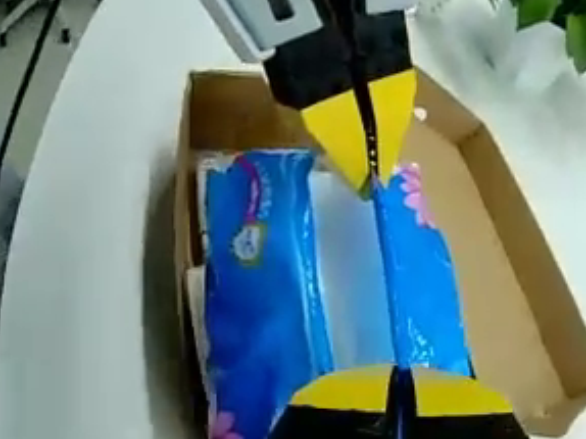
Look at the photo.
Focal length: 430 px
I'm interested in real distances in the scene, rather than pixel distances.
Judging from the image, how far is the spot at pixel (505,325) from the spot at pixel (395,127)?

25.4 cm

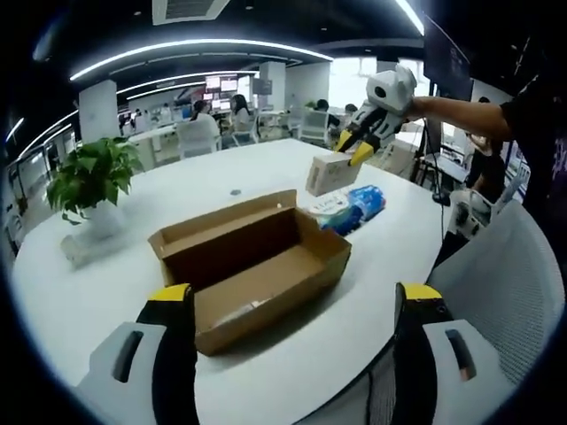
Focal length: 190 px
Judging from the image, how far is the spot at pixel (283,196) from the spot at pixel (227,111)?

335.8 cm

